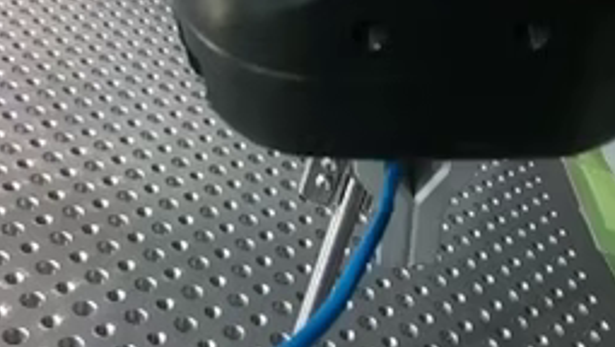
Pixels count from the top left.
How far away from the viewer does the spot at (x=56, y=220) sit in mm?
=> 340 mm
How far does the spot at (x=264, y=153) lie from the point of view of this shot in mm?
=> 430 mm
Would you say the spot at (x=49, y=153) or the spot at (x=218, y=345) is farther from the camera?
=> the spot at (x=49, y=153)
